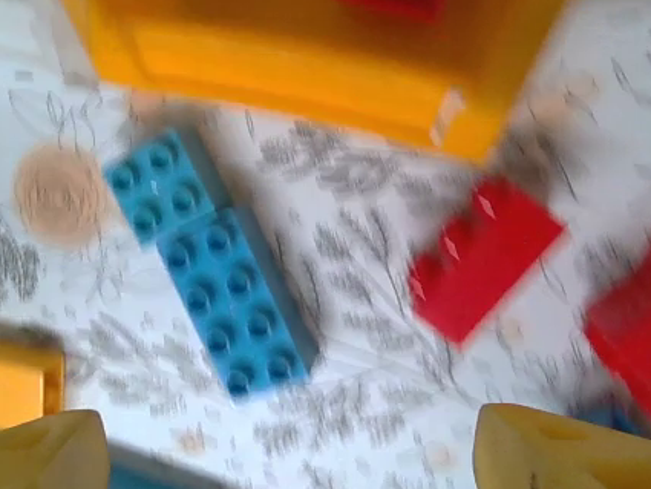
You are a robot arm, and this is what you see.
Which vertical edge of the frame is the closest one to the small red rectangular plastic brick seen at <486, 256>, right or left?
Right.
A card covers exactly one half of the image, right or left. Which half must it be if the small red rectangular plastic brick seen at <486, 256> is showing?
Left.
